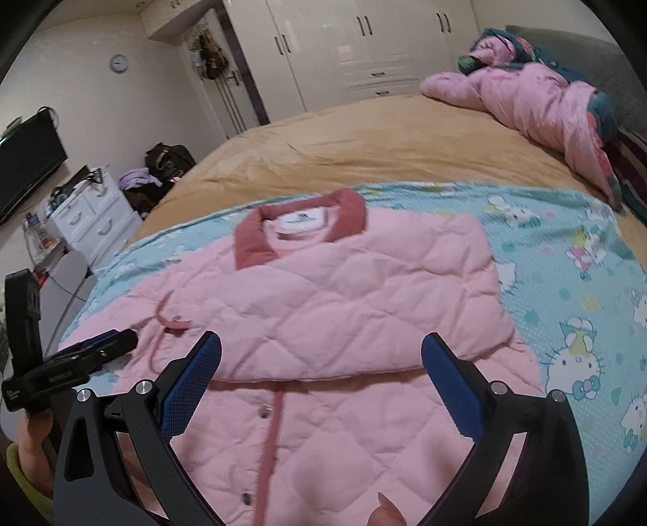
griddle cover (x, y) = No griddle cover in view
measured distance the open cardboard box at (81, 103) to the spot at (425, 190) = Open cardboard box not found
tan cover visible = True
